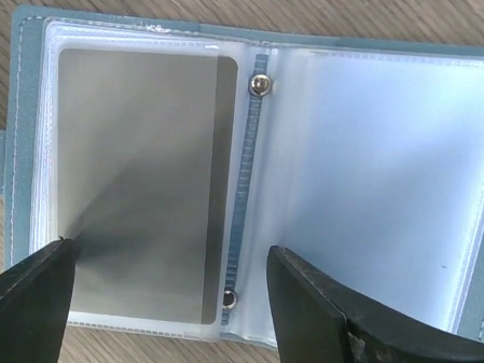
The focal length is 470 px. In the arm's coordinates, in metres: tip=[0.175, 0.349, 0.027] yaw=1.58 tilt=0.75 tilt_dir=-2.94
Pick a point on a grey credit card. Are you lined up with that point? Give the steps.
Grey credit card: pixel (144, 103)
Where the gripper would land if lowered straight down: (167, 251)
Offset right in the picture ~ -0.007 m
Offset up in the picture ~ 0.048 m
Picture right, in the arm's axes = (cos(yaw), sin(yaw)) = (cos(1.58), sin(1.58)) = (-0.009, 1.000)
Picture up, in the arm's axes = (-sin(yaw), cos(yaw)) = (-1.000, -0.009)
Move = offset right * picture right + offset up * picture up = -0.007 * (-0.009, 1.000) + 0.048 * (-1.000, -0.009) = (-0.048, -0.007) m
Target = tip + move = (0.175, 0.349) + (-0.048, -0.007) = (0.127, 0.342) m
Distance to move = sqrt((-0.048)**2 + (-0.007)**2) = 0.049 m
Lined up (within 0.02 m)? 0.049 >= 0.02, so no
